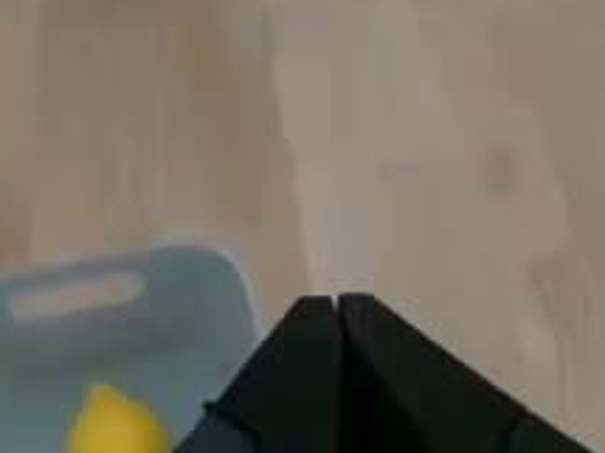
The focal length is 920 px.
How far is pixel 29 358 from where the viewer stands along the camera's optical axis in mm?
395

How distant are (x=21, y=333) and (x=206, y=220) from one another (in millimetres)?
115

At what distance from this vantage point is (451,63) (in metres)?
0.53

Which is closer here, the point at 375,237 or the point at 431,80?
the point at 375,237

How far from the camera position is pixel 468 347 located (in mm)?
425

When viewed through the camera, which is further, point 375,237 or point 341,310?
point 375,237

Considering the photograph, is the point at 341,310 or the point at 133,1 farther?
the point at 133,1

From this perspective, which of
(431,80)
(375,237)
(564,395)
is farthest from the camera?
(431,80)

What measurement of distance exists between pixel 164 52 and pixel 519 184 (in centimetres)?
21.3

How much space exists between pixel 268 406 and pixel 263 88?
1.466 ft

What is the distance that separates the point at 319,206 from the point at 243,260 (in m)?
0.05

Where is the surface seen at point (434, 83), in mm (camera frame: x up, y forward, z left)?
(82, 518, -74)

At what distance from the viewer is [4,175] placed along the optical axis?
1.534ft

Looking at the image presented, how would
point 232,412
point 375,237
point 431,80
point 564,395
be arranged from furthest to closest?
point 431,80, point 375,237, point 564,395, point 232,412

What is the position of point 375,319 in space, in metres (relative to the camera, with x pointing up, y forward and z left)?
(-0.010, 0.096, -0.007)

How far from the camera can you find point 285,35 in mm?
536

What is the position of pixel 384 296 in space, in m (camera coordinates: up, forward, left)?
(-0.033, 0.437, -0.038)

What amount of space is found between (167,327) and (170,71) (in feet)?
0.57

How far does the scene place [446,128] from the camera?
1.638 ft

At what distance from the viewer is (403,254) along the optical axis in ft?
1.48

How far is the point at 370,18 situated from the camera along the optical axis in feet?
1.79

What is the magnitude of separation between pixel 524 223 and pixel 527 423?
0.40 metres

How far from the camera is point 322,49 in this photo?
531 mm
